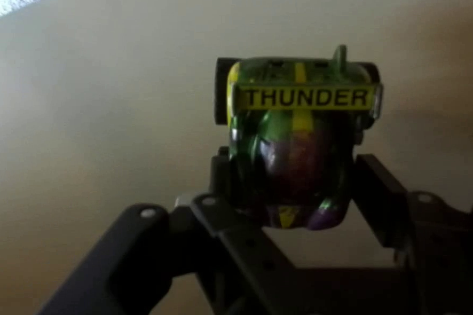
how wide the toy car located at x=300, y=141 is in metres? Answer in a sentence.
The true width of the toy car located at x=300, y=141 is 0.049 m.
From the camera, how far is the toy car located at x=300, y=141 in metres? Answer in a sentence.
From the look of it, the toy car located at x=300, y=141 is 0.133 m from the camera.
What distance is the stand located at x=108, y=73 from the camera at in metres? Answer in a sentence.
Looking through the camera, the stand located at x=108, y=73 is about 0.254 m away.
